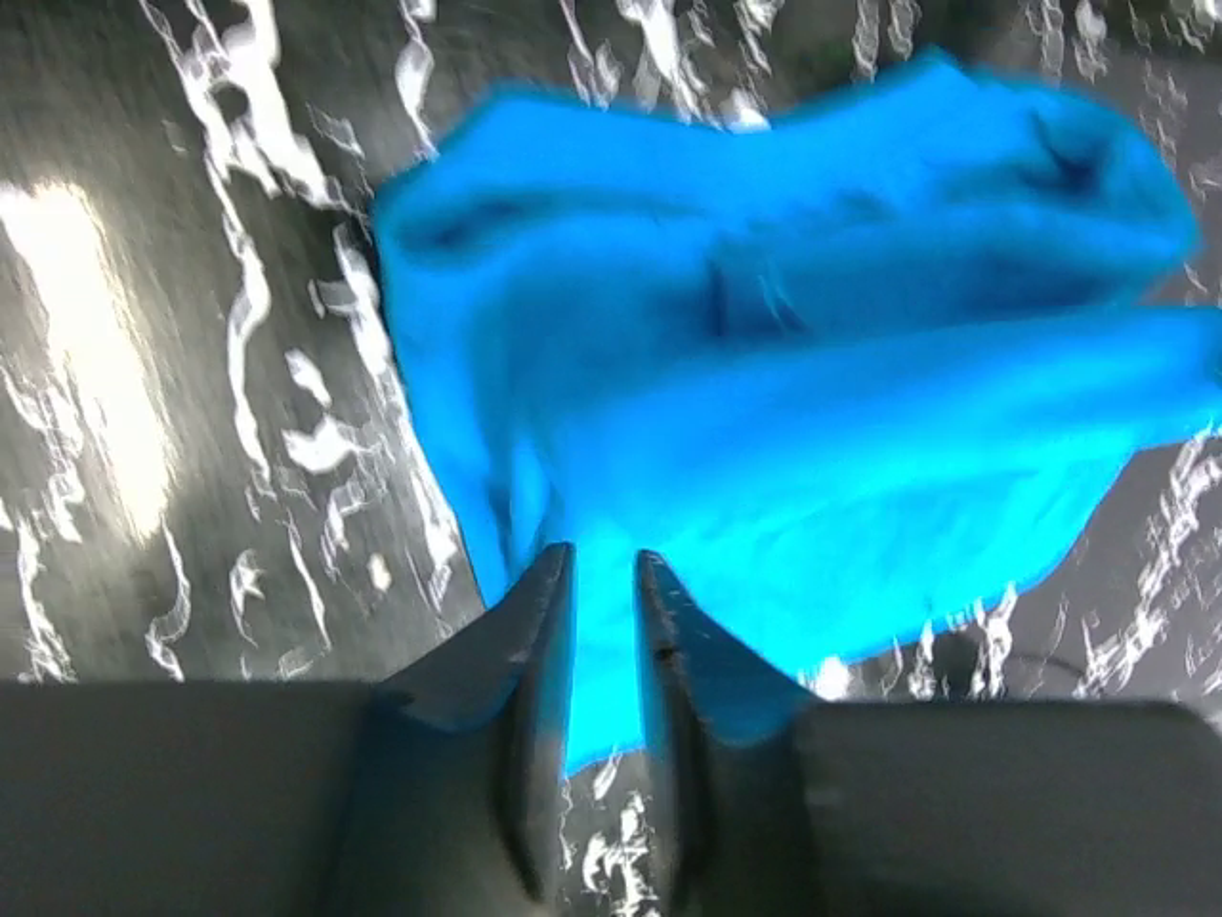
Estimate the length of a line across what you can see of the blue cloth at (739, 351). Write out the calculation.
Physical span ≈ 26.1 cm
Endpoints: (436, 471), (1174, 181)
Span in pixels = √((1174 − 436)² + (471 − 181)²) = 793 px
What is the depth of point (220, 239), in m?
0.177
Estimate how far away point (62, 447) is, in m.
0.184
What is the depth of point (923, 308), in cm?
24.3
